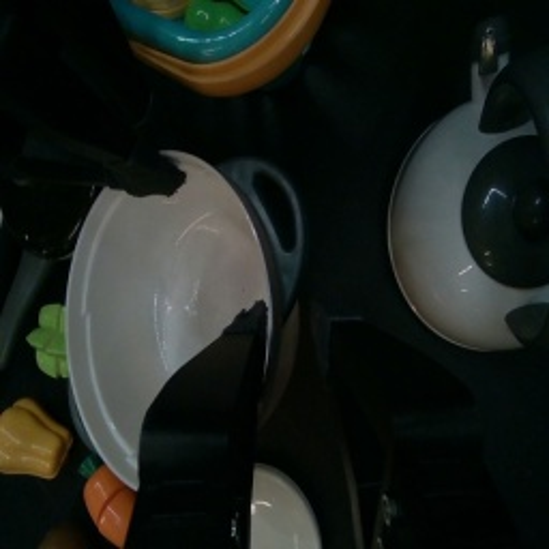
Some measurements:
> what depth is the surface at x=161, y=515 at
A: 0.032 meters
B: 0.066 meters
B
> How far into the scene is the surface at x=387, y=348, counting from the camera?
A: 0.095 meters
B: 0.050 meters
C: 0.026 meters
A
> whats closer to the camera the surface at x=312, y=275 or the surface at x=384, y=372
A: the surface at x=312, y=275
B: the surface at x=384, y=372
B
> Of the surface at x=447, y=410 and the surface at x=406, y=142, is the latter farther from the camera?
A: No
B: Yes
B
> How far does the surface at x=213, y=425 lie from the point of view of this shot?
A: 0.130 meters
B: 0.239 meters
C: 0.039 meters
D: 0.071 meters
D
